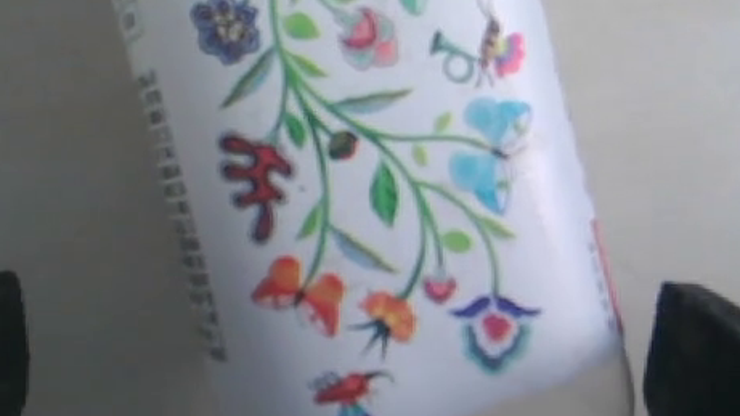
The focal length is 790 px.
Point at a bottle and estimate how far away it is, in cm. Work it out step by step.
Position in the image: (334, 28)
Edge pixels: (166, 194), (561, 96)
Size in the image = √((561 − 166)² + (194 − 96)²) = 407 px
Real size ≈ 5.6 cm
Distance from the camera = focal length × real size / size in the image = 790 × 5.6 / 407 = 10.9 cm
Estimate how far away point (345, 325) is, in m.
0.099
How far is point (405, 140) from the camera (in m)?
0.100
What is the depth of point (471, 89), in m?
0.103
